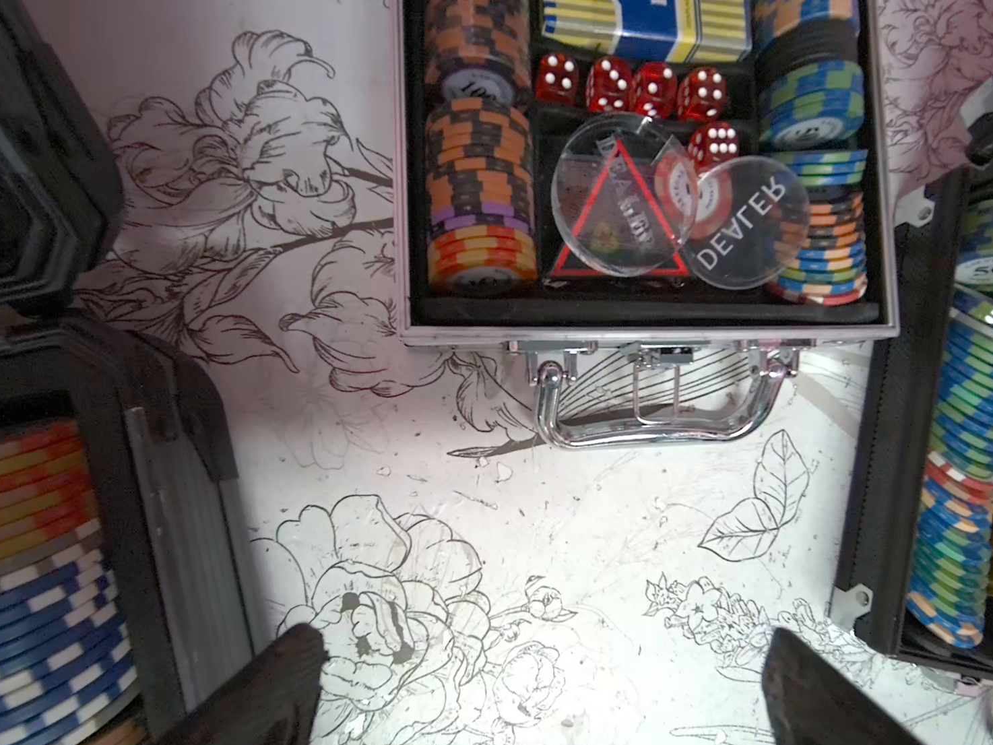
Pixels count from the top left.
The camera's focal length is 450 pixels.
The approach-axis offset between the TCP and the chrome handle at column 630, row 430 is 10cm.
With respect to the gripper tips, the lateral displacement of the chrome handle at column 630, row 430 is 4cm right.
